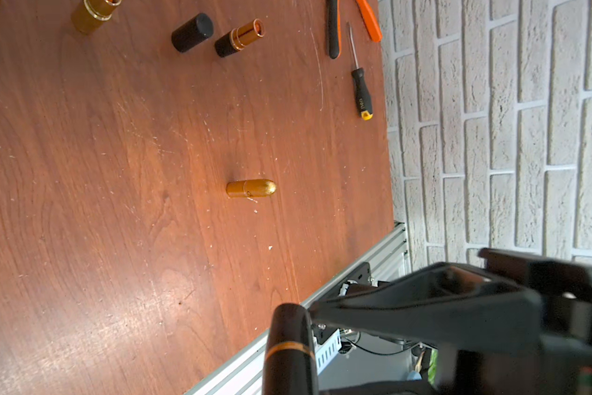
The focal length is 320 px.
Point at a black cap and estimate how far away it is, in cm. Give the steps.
Pixel: (189, 36)
Opposite edges: (174, 46), (211, 20)
Apparent size = √((211 - 174)² + (46 - 20)²) = 45 px
Physical size ≈ 4.8 cm
Distance = focal length × physical size / apparent size = 320 × 4.8 / 45 = 34.1 cm
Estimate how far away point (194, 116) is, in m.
0.350
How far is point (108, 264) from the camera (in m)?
0.291
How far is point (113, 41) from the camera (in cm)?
28.5
